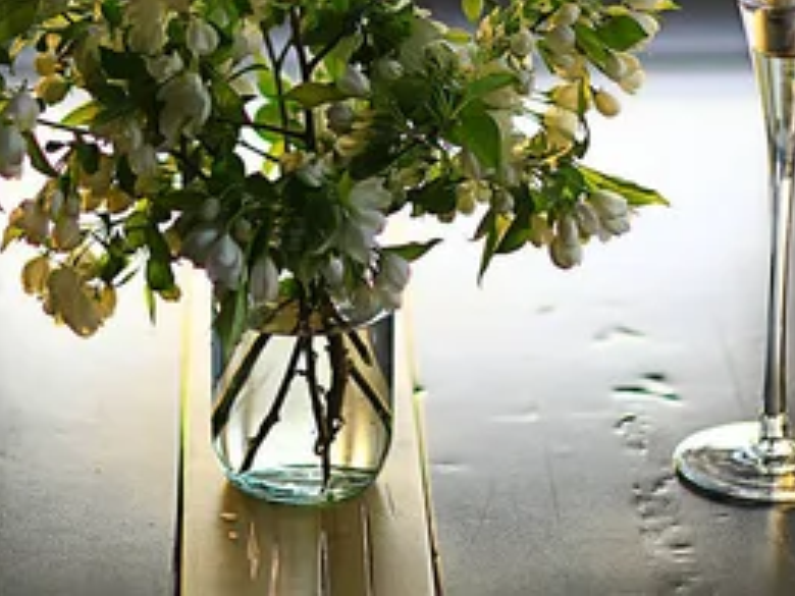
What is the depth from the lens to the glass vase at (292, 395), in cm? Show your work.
Edge pixels: (303, 334), (303, 505)
Real size across the line of sight ≈ 8.3 cm
Apparent size = 505 - 334 = 171 px
Focal length ≈ 4520 px
Depth = focal length × real size / apparent size = 4520 × 8.3 / 171 = 219.4 cm
